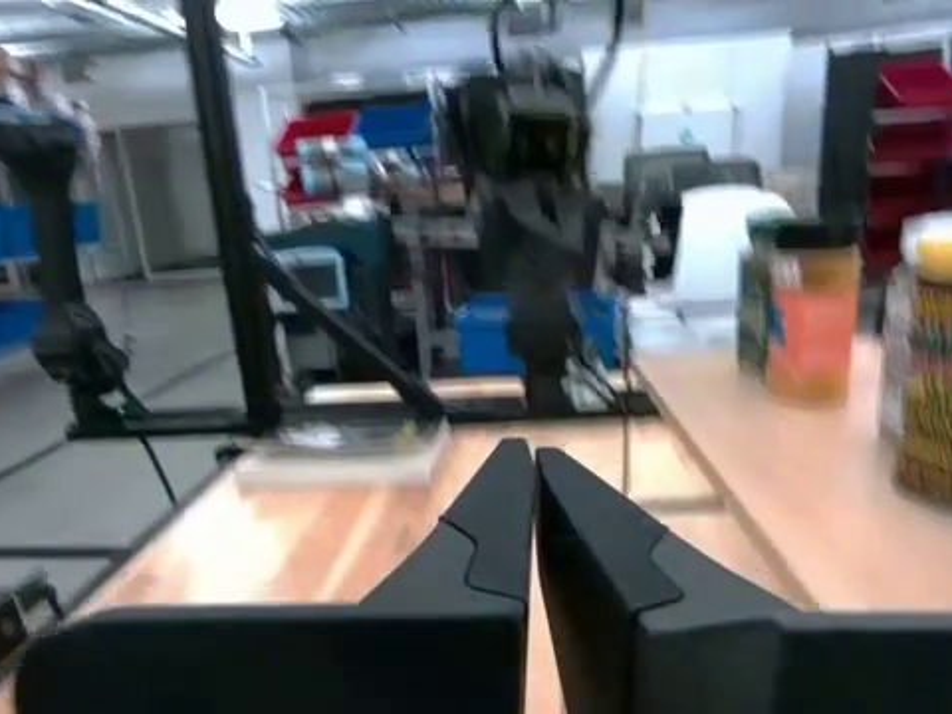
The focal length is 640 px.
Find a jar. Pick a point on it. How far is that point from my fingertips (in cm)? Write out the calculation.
Where the fingertips would meet: at (536, 474), depth ≈ 10.9 cm
Jar: at (816, 266), depth ≈ 36.0 cm
Ahead = object depth - fingertip depth = 36.0 - 10.9 = 25.1 cm
Right of the fingertips ≈ 18.3 cm
Down from the fingertips ≈ -7.4 cm
Total distance = √(ahead² + right² + down²) = √(25.1² + 18.3² + (-7.4)²) = 31.9 cm
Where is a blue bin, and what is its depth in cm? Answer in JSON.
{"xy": [490, 359], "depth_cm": 231.9}
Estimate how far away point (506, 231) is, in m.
0.365
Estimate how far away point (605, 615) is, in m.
0.067
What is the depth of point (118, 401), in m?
0.876
